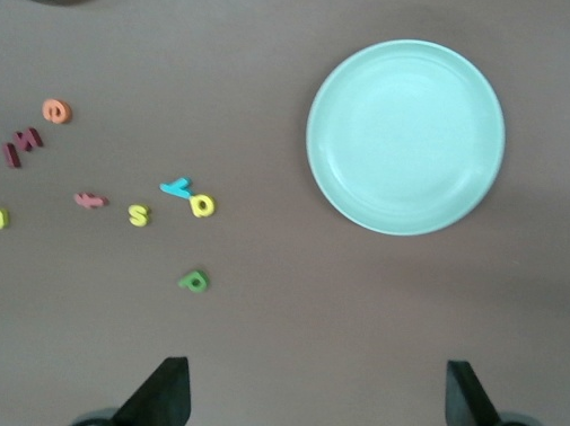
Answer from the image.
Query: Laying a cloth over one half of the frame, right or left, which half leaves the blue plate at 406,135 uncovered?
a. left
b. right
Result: a. left
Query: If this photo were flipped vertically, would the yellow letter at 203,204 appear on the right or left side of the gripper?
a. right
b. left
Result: b. left
